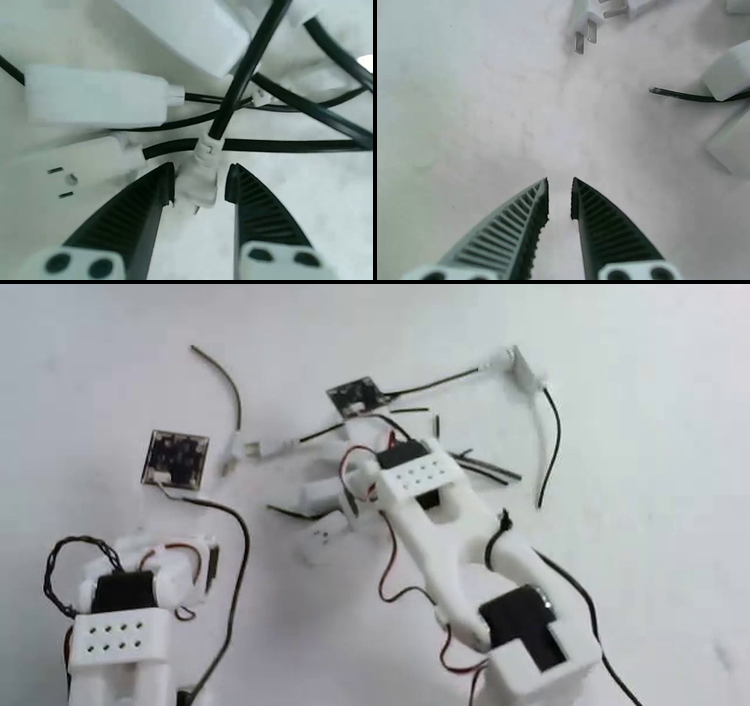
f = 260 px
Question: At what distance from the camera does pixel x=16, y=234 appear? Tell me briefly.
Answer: 14.5 cm or so.

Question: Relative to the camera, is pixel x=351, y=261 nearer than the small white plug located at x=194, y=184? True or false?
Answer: False

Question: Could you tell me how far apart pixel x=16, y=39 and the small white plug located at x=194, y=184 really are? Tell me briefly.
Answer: Approximately 10.5 cm.

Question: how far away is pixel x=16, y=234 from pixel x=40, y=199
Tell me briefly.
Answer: Around 5.1 cm.

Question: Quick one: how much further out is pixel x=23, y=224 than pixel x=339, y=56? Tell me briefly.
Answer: Roughly 4.5 cm.

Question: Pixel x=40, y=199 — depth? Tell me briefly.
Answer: Looks like 11.6 cm.

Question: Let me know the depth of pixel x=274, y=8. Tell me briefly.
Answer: It's roughly 8.5 cm from the lens.

